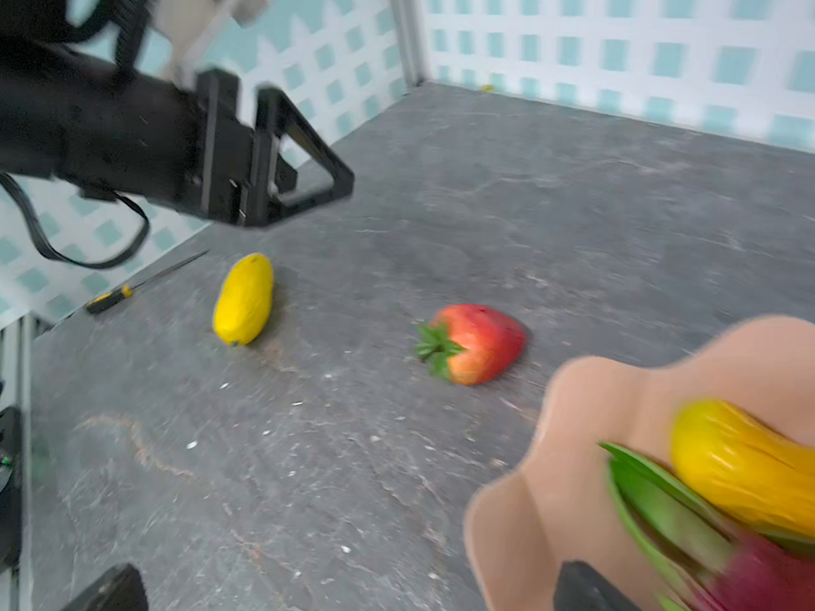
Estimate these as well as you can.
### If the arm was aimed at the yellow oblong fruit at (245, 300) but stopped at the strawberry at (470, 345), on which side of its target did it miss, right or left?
right

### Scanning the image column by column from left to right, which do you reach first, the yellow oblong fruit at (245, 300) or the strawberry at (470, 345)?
the yellow oblong fruit

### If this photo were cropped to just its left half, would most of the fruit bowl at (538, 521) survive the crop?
no

